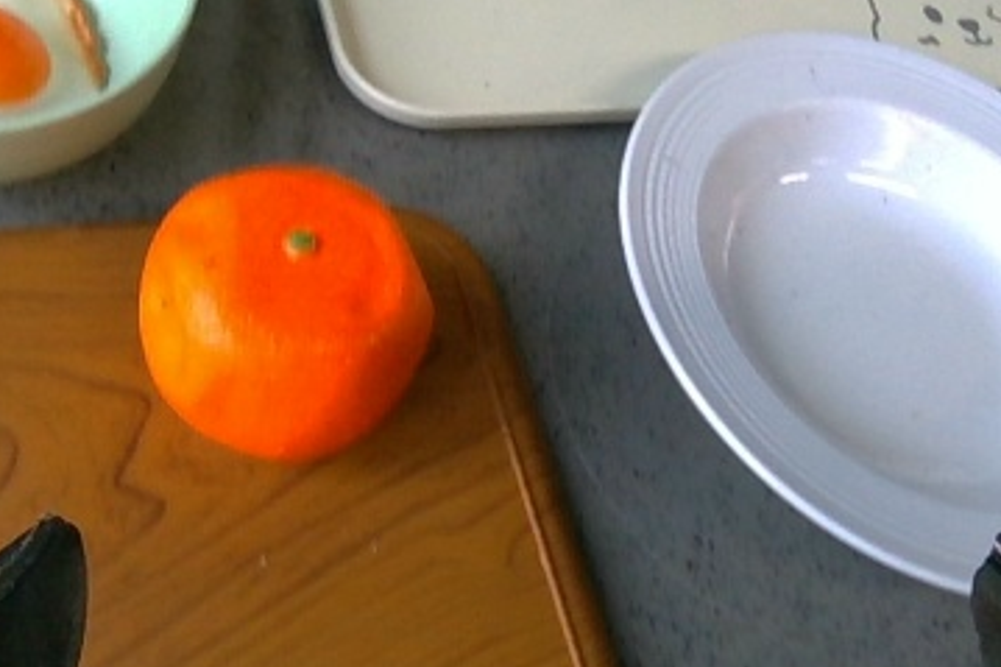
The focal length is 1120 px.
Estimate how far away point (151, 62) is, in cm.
29.2
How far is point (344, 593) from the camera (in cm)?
27.6
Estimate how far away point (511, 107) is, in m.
0.392
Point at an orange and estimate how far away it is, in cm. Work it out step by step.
Pixel: (288, 308)
Edge pixels: (140, 312), (433, 312)
Apparent span = 433 - 140 = 293 px
True span ≈ 7.0 cm
Depth = focal length · true span / apparent span = 1120 · 7.0 / 293 = 26.8 cm
